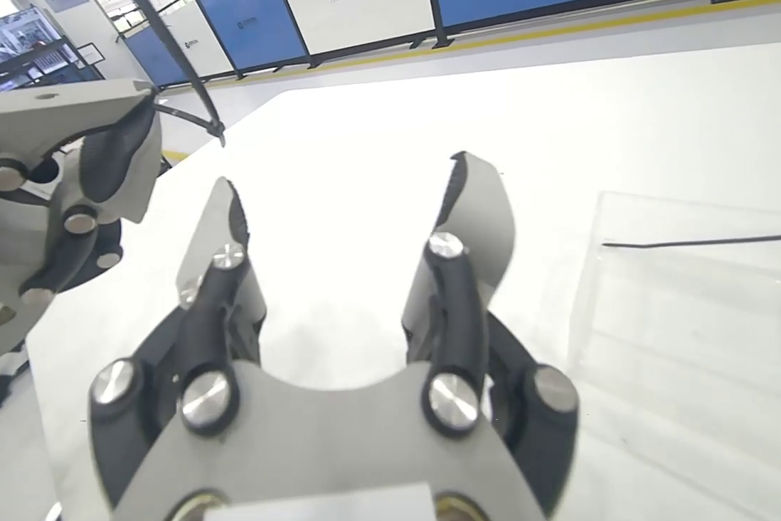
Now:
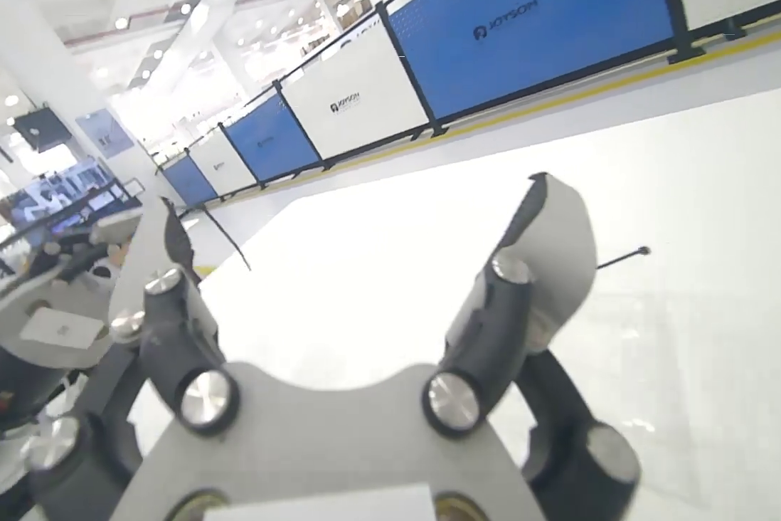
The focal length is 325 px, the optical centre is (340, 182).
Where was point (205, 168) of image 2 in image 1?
[174, 43]
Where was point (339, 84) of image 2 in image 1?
out of view
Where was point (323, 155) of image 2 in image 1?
[312, 50]
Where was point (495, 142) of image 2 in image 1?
[502, 63]
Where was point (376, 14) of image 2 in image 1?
out of view
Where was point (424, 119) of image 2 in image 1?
[431, 25]
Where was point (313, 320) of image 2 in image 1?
[312, 239]
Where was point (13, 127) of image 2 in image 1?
out of view
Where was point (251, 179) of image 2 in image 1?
[227, 66]
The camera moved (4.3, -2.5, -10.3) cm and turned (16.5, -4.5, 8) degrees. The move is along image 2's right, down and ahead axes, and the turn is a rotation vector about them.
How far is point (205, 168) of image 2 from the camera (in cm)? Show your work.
Same point in image 1: (174, 43)
Lens distortion: small
With the camera's turn undone = (174, 43) rotated by (-16.5, 4.5, -8) degrees = (205, 166)
Parallax in y = 166 - 168 = -2 px, too small to triangulate
Depth ≈ 460.8 cm
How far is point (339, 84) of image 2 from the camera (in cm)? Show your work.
Same point in image 1: out of view, so can't triangulate
Depth ≈ 290.1 cm
